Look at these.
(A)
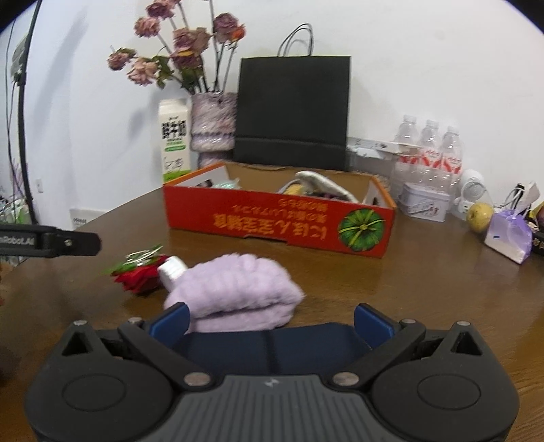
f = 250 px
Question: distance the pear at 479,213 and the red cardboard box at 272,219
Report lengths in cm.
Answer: 43.9 cm.

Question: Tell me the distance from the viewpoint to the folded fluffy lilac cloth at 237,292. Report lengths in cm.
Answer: 16.7 cm.

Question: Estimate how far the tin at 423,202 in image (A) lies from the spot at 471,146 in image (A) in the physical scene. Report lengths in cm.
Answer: 27.0 cm.

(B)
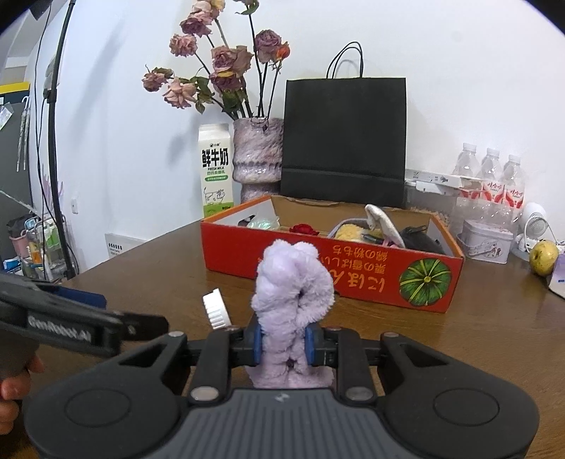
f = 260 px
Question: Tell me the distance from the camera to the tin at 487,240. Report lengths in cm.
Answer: 38.1 cm.

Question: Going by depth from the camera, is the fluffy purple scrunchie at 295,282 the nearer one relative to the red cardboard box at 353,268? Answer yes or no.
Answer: Yes.

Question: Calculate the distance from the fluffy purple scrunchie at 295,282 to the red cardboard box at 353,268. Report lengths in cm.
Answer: 18.2 cm.

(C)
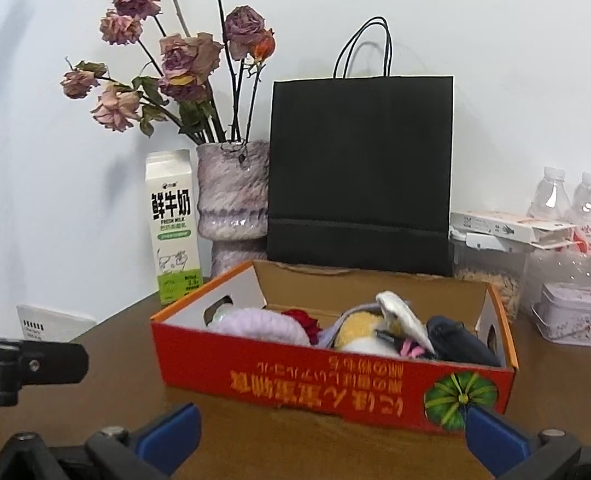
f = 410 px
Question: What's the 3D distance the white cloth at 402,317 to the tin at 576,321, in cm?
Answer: 29.2 cm.

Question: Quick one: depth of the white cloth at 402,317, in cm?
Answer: 30.6 cm.

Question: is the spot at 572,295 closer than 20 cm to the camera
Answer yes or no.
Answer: No.

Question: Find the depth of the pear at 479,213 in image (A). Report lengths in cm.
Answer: 39.3 cm.

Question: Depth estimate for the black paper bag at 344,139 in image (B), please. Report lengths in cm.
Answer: 45.7 cm.

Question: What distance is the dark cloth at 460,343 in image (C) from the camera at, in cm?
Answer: 29.2 cm.

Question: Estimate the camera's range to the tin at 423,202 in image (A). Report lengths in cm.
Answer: 45.8 cm.

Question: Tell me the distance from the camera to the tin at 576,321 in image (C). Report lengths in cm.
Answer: 41.6 cm.

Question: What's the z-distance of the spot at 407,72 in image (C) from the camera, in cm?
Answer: 57.4 cm.

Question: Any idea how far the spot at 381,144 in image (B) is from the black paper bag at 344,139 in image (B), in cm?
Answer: 7.3 cm.

